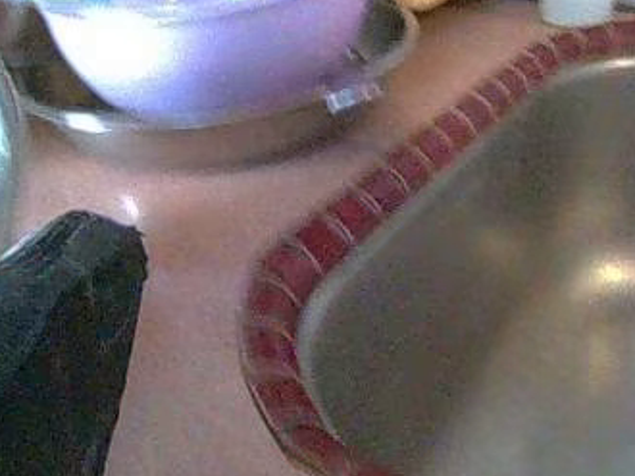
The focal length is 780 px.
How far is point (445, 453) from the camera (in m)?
0.355
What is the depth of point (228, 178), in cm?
30.1
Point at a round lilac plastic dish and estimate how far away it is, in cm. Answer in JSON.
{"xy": [224, 24], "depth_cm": 27.7}
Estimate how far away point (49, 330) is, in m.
0.070
